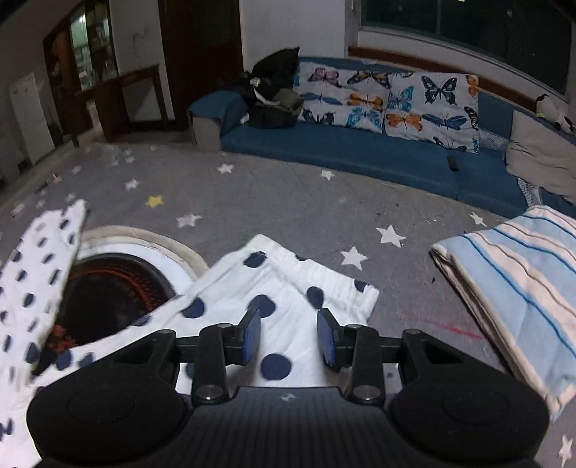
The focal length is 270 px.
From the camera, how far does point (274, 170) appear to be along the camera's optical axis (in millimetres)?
331

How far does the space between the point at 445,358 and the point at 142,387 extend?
3.42 inches

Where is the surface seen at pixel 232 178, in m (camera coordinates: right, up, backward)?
(-0.069, 0.088, -0.320)

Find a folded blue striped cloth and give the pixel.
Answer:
(518,288)

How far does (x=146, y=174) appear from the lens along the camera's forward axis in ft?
1.145

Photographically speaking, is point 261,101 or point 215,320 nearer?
point 215,320

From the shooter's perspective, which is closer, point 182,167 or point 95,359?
point 95,359

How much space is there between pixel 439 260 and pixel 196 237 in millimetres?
226

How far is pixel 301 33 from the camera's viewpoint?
1360 mm

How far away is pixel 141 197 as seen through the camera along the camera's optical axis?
304 millimetres

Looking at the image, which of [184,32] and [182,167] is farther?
[184,32]

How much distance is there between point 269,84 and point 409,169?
0.889m

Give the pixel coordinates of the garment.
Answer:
(32,266)

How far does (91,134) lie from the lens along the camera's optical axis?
9.088 feet

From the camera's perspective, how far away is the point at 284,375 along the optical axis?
0.492 feet

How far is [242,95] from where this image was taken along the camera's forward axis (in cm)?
121.6

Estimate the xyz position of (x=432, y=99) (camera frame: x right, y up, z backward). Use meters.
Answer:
(0.801, 0.836, -1.157)

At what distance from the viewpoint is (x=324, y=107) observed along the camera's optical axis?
1.329 m

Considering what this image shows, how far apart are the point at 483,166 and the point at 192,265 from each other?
4.776 ft
